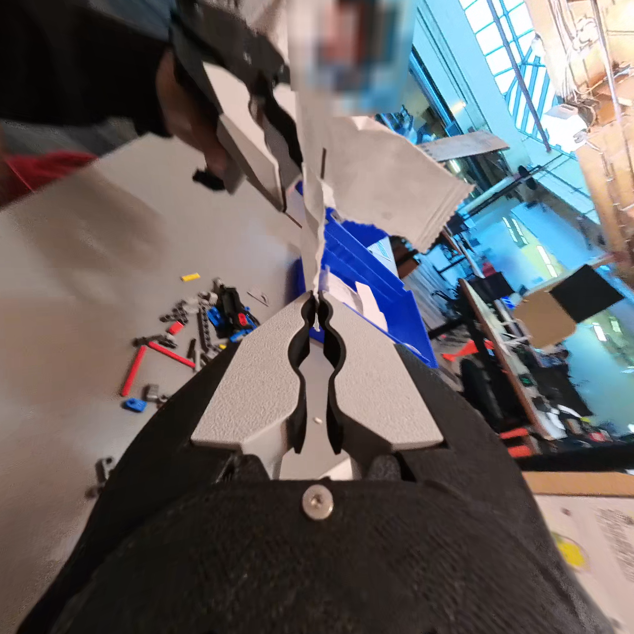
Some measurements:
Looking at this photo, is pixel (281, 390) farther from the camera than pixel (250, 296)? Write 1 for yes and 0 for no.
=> 0
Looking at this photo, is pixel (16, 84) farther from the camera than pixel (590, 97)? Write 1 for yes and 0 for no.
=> 0
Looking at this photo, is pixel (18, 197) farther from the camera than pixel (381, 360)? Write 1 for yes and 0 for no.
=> 1
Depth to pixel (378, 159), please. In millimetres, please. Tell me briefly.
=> Looks like 108 millimetres.
